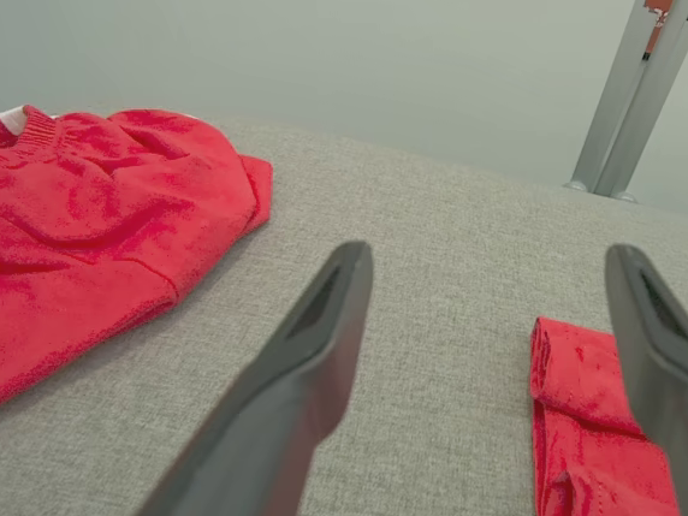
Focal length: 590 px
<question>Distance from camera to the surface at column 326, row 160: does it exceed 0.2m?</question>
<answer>Yes.</answer>
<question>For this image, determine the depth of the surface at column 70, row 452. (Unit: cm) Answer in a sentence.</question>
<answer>In camera coordinates, the surface at column 70, row 452 has a depth of 21.4cm.</answer>
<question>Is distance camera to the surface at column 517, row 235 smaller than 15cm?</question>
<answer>No.</answer>
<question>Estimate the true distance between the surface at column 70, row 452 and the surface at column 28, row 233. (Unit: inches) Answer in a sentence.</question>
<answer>In the real scene, the surface at column 70, row 452 and the surface at column 28, row 233 are separated by 3.9in, point to point.</answer>
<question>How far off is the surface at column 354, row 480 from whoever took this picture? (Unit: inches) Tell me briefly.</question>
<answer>The depth of the surface at column 354, row 480 is 8.3in.</answer>
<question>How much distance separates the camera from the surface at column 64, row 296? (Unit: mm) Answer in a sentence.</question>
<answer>Along the camera's viewing axis, the surface at column 64, row 296 is 251mm out.</answer>
